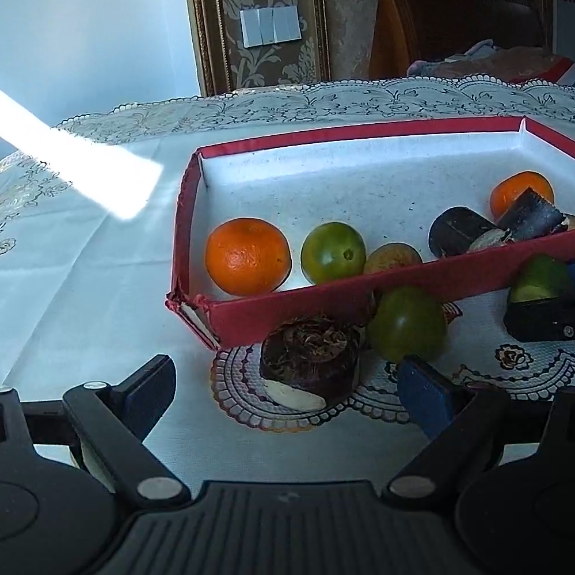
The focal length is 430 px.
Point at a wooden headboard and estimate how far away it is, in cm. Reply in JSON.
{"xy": [437, 6], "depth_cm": 124.0}
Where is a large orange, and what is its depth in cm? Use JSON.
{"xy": [248, 258], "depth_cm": 20.3}
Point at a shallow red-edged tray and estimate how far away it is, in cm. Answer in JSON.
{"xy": [385, 180], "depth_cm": 32.5}
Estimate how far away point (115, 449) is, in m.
0.07
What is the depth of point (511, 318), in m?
0.18
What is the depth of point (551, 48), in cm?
263.9
